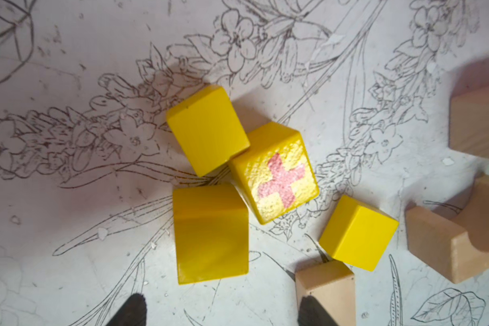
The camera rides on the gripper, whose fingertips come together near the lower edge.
Input: From the wrist cam's point of view, where is the yellow block @ (273, 172) relative to the gripper's aim, horizontally and vertically?
Output: You point straight at the yellow block @ (273, 172) after moving 1.9cm right and 3.5cm up.
Input: With 6cm more along my pointing direction, would I still be short of the yellow block @ (273, 172)?
Output: no
Input: distance from camera to the plain yellow cube @ (361, 229)?
Output: The image puts the plain yellow cube @ (361, 229) at a depth of 14.1cm.
Input: Left or right: which way must the jaws travel to line up with the plain yellow cube @ (361, 229)?
Output: In the photo, the plain yellow cube @ (361, 229) is found to the right of the gripper.
